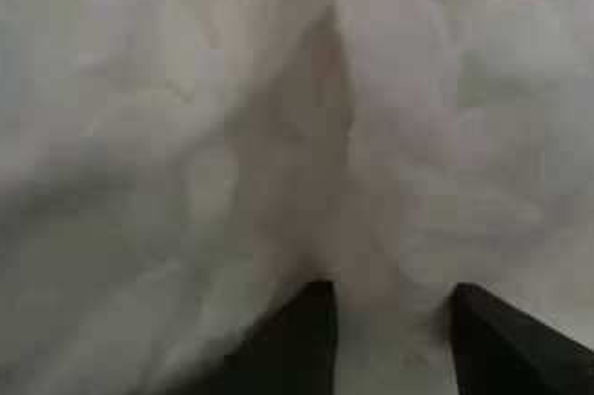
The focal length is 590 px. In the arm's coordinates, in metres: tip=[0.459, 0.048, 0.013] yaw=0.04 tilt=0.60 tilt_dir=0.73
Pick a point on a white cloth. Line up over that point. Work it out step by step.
White cloth: pixel (148, 93)
Where the gripper would land: (399, 310)
Error right in the image ≈ -0.045 m
Error up in the image ≈ 0.037 m
Image right, in the arm's axes = (cos(yaw), sin(yaw)) = (cos(0.04), sin(0.04)) = (0.999, 0.040)
Image up, in the arm's axes = (-sin(yaw), cos(yaw)) = (-0.040, 0.999)
Move = error right × image right + error up × image up = -0.045 × (0.999, 0.040) + 0.037 × (-0.040, 0.999) = (-0.046, 0.035) m
Target = tip + move = (0.459, 0.048) + (-0.046, 0.035) = (0.413, 0.083) m
Length of the move = √((-0.046)² + 0.035²) = 0.058 m
Lined up to begin with (within 0.02 m)? 0.058 ≥ 0.02, so no
